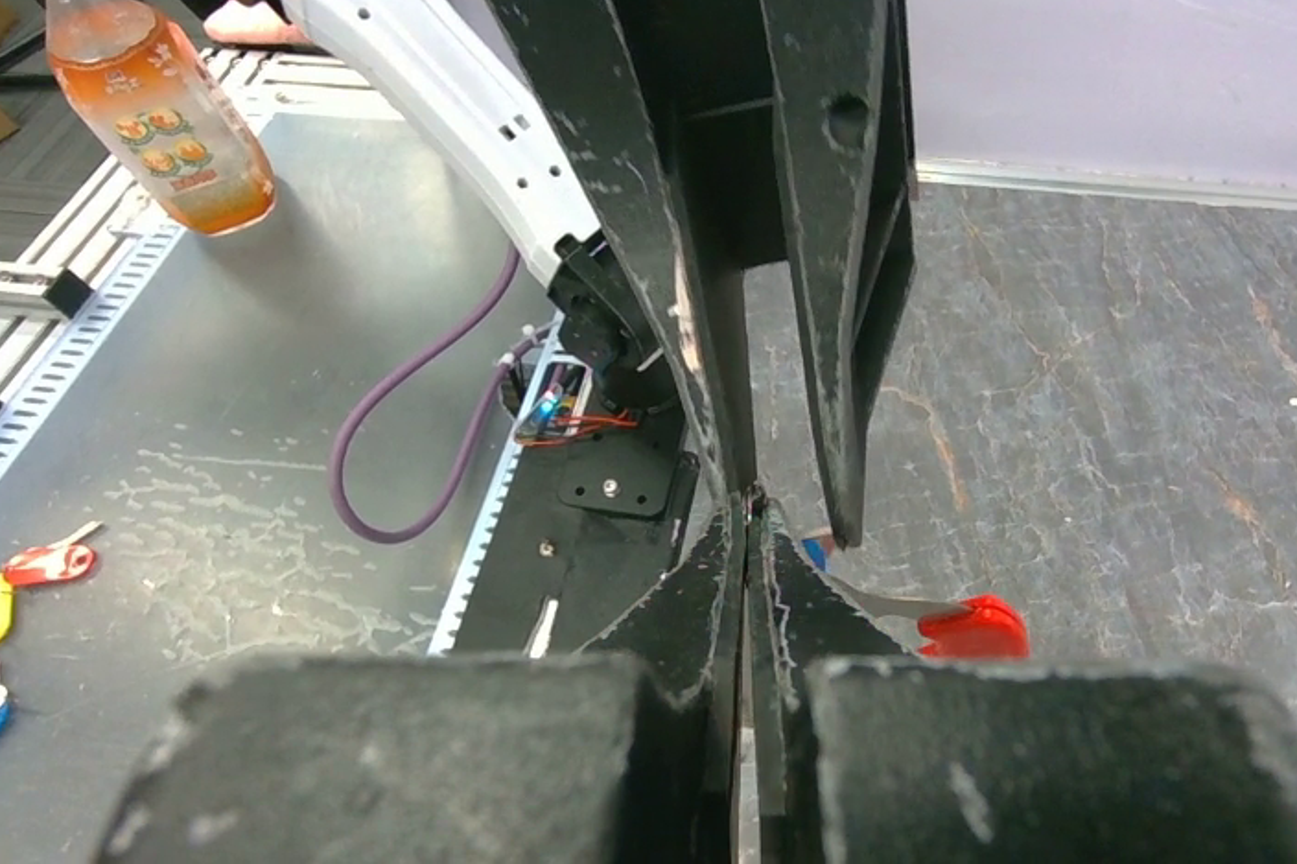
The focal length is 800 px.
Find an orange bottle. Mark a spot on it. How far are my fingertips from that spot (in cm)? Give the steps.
Where the fingertips would meet: at (748, 514), depth ≈ 15.0 cm
Orange bottle: at (139, 89), depth ≈ 53.4 cm
Ahead = object depth - fingertip depth = 53.4 - 15.0 = 38.4 cm
Right of the fingertips ≈ -41.6 cm
Down from the fingertips ≈ -24.3 cm
Distance = sqrt(ahead^2 + right^2 + down^2) = sqrt(38.4^2 + (-41.6)^2 + (-24.3)^2) = 61.6 cm
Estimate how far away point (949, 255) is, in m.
0.600
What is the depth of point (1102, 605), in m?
0.453
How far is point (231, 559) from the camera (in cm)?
49.1
